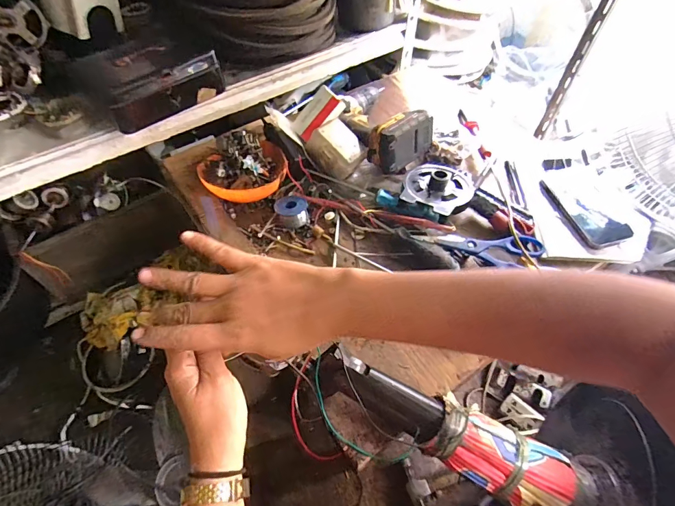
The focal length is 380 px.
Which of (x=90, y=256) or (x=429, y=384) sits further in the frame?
(x=90, y=256)

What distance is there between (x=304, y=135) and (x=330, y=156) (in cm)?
7.1

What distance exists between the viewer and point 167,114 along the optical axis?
2.135 ft

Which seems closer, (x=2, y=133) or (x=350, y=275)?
(x=350, y=275)

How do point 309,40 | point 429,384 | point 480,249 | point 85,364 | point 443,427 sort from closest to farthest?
point 443,427 → point 429,384 → point 480,249 → point 85,364 → point 309,40

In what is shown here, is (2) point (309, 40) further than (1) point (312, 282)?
Yes

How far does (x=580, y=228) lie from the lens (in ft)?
2.045

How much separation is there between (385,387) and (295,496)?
15.53 inches

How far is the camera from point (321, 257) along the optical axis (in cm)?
61.4

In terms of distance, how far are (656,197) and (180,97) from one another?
850 millimetres

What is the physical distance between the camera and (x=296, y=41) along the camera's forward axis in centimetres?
72.3

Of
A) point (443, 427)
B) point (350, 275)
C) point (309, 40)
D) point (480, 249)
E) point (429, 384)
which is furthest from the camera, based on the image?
point (309, 40)

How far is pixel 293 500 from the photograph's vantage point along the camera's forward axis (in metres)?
0.690

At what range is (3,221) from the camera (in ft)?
2.327

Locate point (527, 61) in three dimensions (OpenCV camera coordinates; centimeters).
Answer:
(52.4, -53.0, 106.4)

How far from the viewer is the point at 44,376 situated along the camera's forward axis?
84.8 centimetres

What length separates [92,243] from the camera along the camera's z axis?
0.772 m

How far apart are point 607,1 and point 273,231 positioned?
1.994 feet

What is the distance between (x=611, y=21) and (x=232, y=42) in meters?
0.861

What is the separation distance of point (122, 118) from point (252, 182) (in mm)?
217

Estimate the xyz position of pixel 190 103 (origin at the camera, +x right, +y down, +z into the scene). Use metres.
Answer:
(-0.255, -0.259, 0.668)

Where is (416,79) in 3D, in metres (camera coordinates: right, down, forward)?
(0.184, -0.403, 0.895)

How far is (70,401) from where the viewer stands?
0.859m
